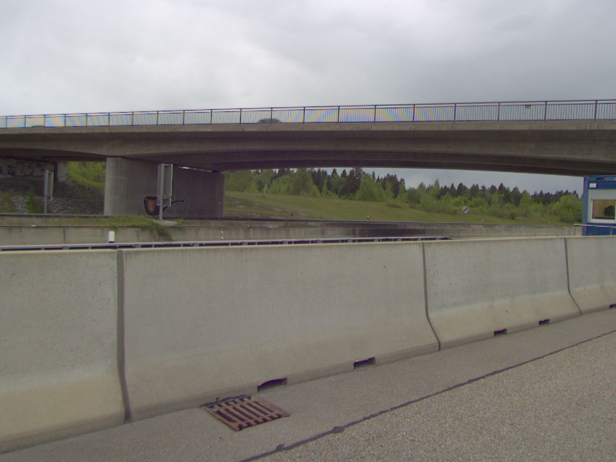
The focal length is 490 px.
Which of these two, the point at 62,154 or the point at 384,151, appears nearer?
the point at 384,151

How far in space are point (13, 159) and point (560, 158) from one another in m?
55.9

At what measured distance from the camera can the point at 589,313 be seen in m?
7.84

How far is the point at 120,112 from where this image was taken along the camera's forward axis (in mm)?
39723

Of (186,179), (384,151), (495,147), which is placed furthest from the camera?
(186,179)

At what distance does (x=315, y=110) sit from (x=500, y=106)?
11.8m

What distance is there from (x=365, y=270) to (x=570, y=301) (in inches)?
172

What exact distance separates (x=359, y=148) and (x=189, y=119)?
13.4 m

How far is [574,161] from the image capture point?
117ft

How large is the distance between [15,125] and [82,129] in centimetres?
857

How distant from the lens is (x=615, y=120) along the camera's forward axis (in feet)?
101

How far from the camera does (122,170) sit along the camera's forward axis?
42.4 metres

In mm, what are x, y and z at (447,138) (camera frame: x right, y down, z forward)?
(9202, -5927, 33233)

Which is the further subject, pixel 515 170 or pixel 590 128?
pixel 515 170

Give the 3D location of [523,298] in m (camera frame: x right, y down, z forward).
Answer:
(2.96, 0.90, 7.09)

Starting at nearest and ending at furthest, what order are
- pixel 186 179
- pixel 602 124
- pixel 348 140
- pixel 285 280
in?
pixel 285 280 → pixel 602 124 → pixel 348 140 → pixel 186 179

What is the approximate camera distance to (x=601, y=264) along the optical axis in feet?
29.0

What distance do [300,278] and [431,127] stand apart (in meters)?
28.9

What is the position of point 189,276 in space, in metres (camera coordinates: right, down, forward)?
(-0.94, 0.35, 3.88)

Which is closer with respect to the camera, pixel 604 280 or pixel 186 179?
pixel 604 280

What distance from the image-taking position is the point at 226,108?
36394 mm

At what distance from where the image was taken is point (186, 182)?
4749 centimetres

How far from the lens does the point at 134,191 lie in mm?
43518
